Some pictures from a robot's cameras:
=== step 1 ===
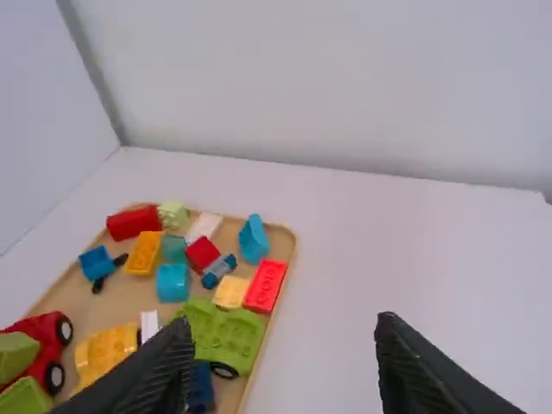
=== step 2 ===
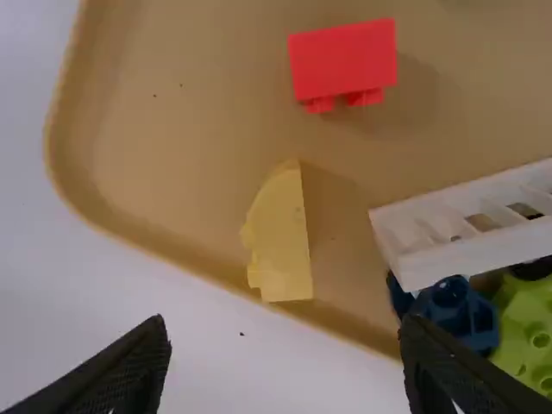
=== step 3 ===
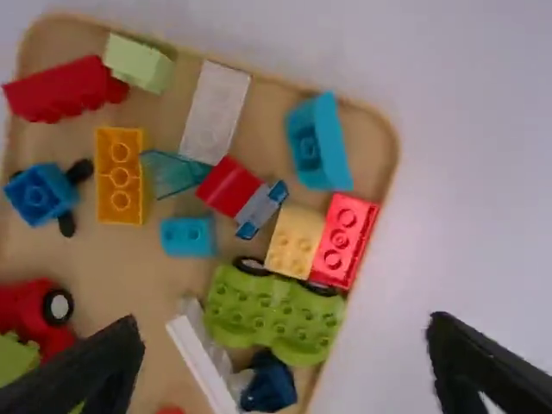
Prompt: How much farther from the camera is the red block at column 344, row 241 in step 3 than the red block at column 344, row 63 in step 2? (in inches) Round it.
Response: 5 inches.

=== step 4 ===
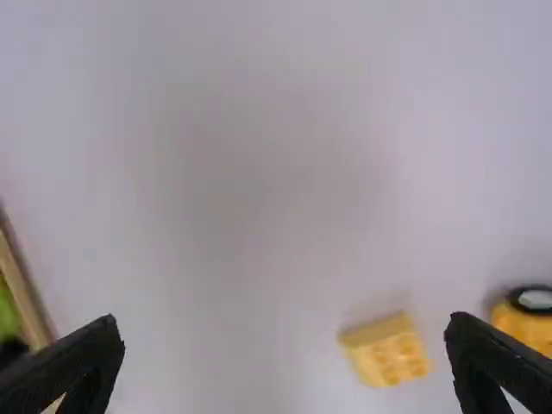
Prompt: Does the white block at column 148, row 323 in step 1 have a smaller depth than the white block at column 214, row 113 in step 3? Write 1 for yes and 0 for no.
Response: 0

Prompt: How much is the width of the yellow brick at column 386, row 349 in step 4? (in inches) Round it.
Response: Approximately 2 inches.

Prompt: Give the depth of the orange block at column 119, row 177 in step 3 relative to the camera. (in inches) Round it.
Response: Approximately 9 inches.

